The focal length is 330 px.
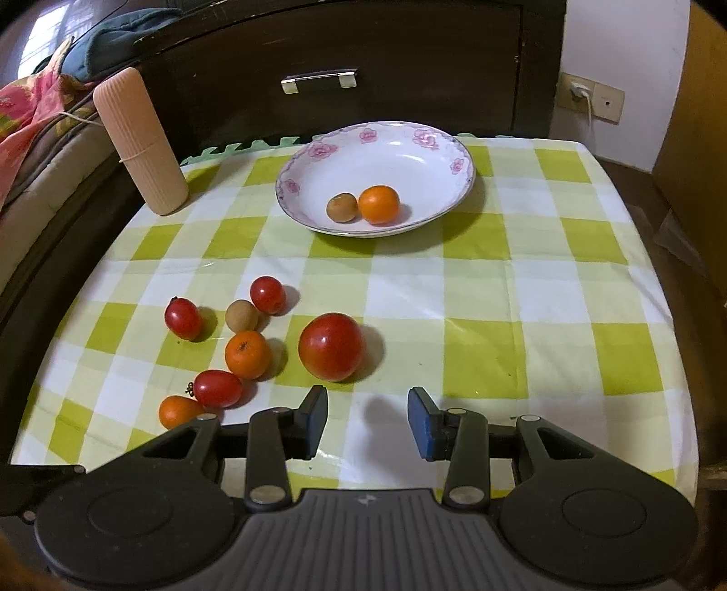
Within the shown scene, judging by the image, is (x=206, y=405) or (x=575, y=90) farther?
(x=575, y=90)

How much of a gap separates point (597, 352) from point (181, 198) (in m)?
0.45

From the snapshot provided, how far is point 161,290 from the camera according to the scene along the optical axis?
28.3 cm

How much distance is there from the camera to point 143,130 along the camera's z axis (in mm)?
261

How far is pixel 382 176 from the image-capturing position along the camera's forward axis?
0.32m

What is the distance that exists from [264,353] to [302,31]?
13.89 inches

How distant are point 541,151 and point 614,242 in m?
0.14

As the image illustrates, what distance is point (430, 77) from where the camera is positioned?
307 mm

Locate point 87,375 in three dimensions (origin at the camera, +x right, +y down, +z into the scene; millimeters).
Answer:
(-264, 56, 237)

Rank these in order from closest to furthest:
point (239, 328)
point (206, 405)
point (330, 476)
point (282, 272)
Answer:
1. point (330, 476)
2. point (206, 405)
3. point (239, 328)
4. point (282, 272)

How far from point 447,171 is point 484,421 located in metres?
0.27

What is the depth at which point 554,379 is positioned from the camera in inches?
7.65

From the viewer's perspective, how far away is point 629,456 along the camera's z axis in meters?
0.15

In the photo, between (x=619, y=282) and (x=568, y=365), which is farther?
(x=619, y=282)

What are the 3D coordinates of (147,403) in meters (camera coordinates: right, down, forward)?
(-0.171, 0.069, 0.220)

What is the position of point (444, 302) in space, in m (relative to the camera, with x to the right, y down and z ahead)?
(0.056, -0.010, 0.239)

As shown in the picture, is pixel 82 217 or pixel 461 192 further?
pixel 82 217

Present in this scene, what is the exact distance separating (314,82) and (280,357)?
311 mm

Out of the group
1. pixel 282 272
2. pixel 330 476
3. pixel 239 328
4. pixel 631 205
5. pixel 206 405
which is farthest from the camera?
pixel 631 205

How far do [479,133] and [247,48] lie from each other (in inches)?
12.02

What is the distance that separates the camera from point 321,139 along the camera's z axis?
33.0 cm

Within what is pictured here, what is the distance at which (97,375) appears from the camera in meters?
0.24

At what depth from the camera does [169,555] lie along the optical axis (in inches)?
1.41
